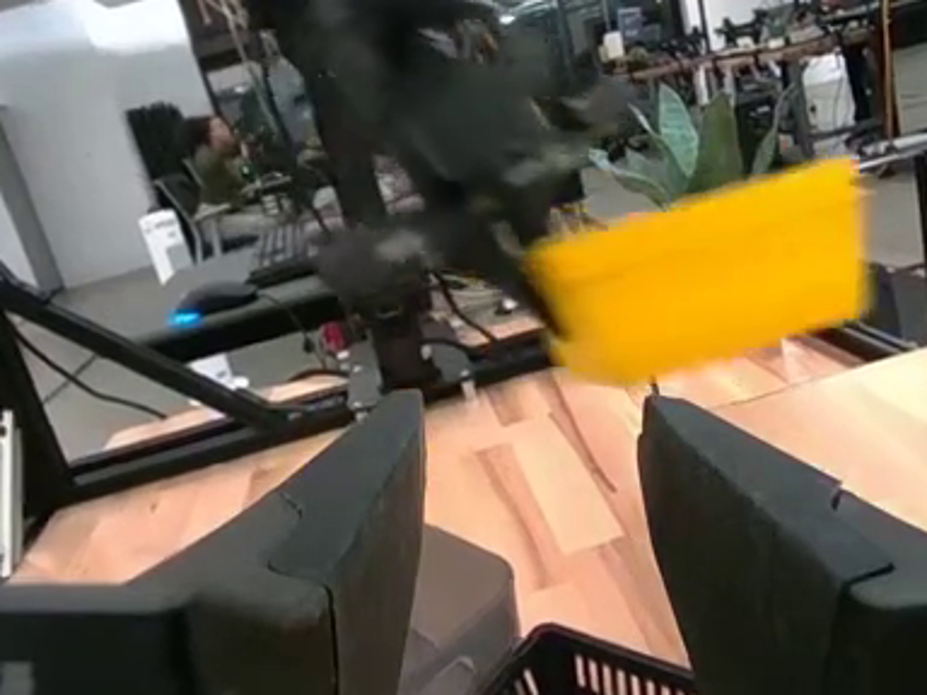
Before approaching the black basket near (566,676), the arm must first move 0.031 metres to the right and 0.227 metres down.
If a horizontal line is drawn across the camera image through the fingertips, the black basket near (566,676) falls below it.
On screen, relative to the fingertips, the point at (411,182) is higher.
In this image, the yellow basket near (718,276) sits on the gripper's right.
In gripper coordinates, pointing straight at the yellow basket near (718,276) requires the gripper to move down.
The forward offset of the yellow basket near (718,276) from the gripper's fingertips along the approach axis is 0.239 metres.
